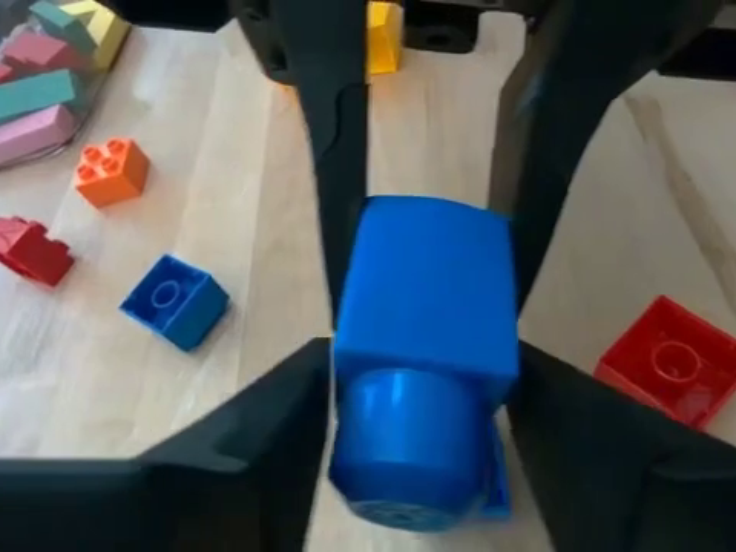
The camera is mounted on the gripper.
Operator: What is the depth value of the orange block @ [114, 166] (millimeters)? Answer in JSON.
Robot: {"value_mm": 281}
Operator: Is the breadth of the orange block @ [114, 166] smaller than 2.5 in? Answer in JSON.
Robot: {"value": true}
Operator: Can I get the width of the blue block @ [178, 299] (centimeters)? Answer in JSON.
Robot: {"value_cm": 4}
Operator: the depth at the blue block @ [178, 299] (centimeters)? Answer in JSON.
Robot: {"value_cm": 21}
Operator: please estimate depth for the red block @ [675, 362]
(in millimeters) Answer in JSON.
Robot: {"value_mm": 147}
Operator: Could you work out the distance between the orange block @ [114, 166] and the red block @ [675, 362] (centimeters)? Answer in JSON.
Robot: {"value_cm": 29}
